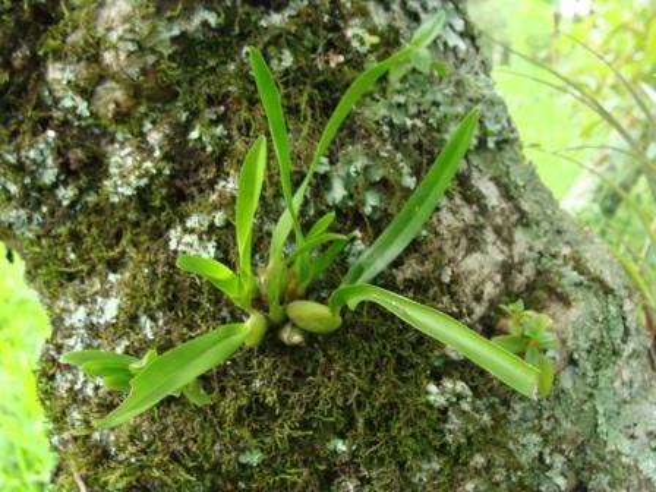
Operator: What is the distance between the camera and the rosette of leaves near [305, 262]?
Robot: 543 millimeters, roughly.
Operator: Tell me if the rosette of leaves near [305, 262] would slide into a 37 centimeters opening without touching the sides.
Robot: Yes
